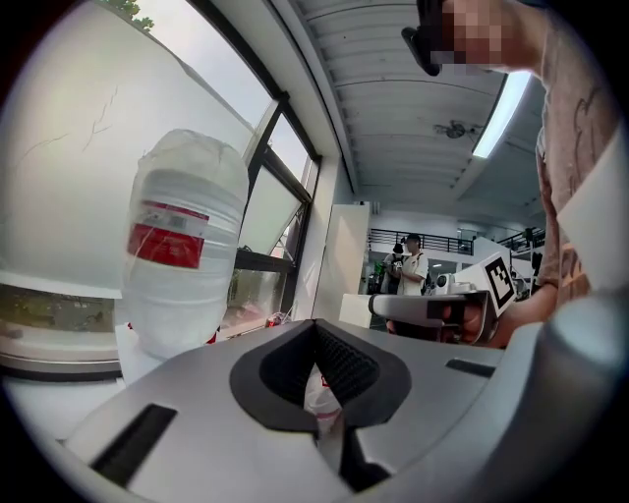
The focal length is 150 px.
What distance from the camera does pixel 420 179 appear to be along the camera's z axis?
226.4cm

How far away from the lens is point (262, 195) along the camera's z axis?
3.869 ft

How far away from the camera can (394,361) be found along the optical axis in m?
0.047

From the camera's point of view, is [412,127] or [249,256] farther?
[412,127]

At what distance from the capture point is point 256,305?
1.441 m

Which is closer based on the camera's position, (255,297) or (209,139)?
(209,139)

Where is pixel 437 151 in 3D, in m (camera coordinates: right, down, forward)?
(1.779, -1.400, 1.539)

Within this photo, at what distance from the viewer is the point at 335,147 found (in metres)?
1.705

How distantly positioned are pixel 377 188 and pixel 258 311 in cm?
311.2

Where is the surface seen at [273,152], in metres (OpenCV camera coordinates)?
(-0.328, -0.787, 1.070)

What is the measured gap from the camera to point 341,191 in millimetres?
2038

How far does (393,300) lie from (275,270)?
1289 millimetres

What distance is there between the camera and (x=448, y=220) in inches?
176.87

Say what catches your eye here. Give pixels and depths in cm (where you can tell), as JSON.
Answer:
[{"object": "person", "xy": [411, 264]}, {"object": "bottle", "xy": [182, 255], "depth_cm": 19.9}]

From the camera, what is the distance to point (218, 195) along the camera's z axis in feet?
0.797

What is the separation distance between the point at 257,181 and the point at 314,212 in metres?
0.800

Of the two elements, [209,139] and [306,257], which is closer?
[209,139]

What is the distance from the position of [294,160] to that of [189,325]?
71.61 inches
